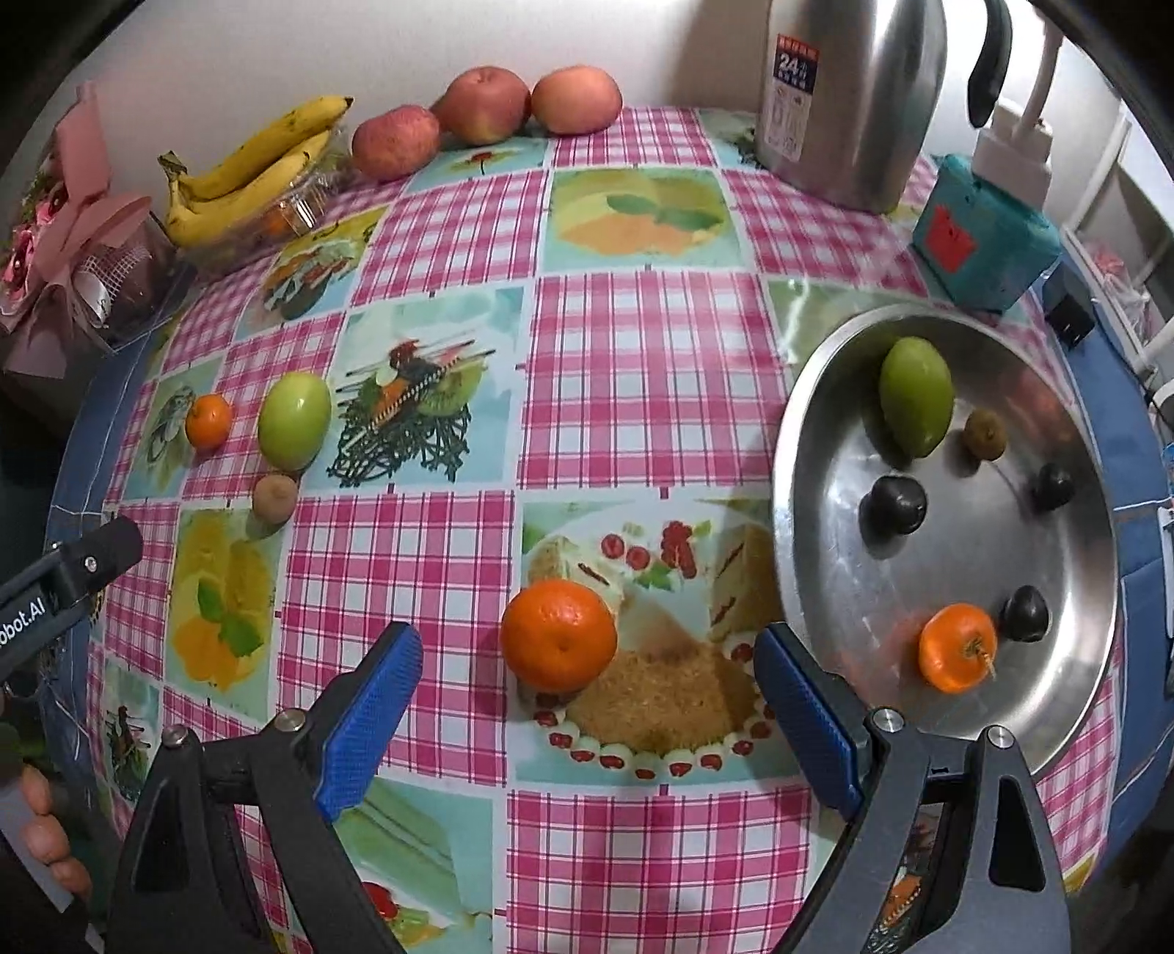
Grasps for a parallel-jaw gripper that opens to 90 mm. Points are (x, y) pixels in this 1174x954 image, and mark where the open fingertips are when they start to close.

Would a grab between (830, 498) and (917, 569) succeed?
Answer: No

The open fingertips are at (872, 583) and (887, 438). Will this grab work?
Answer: No

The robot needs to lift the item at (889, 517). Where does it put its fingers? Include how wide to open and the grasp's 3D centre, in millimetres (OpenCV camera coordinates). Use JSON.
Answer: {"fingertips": [[864, 459], [913, 558]], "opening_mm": 49, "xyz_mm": [131, 2, 162]}

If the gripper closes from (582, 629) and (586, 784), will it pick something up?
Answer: No

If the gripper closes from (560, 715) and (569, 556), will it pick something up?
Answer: Yes

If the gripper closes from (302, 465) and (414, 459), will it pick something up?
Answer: No

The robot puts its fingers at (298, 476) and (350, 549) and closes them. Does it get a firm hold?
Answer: No

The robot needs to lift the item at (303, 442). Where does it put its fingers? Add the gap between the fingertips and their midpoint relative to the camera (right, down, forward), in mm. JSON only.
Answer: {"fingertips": [[267, 536], [338, 380]], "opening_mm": 90, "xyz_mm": [-146, -25, 197]}

